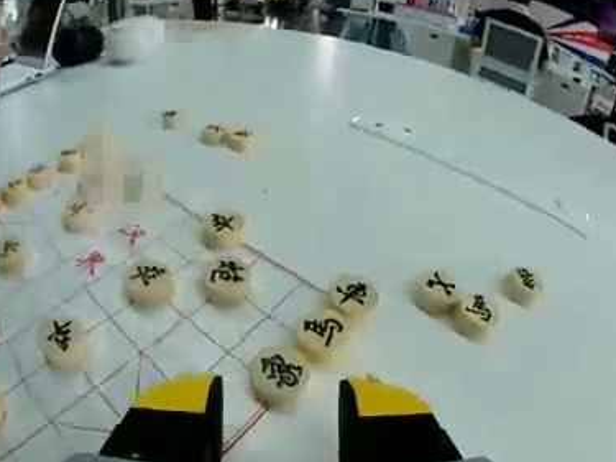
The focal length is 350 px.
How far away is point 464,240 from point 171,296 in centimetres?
20.1

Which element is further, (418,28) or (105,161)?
(418,28)

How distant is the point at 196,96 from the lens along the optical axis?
419 millimetres

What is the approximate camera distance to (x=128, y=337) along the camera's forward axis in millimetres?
151

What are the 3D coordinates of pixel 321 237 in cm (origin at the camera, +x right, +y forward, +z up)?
(0.9, 22.6, -0.4)

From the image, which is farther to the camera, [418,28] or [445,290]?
[418,28]

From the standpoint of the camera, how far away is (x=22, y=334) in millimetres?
134

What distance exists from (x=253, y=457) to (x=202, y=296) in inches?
3.55

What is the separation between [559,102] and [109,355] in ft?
9.68

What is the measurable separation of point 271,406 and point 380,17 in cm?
364.0

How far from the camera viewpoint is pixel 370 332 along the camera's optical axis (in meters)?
0.17

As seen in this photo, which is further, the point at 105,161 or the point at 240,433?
the point at 105,161

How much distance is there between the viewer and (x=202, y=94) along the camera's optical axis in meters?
0.42

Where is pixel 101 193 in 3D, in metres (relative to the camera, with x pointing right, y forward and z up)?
(-0.162, 0.238, 0.029)

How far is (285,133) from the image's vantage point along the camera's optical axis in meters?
0.34

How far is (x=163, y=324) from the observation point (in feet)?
0.53

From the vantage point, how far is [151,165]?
0.28m
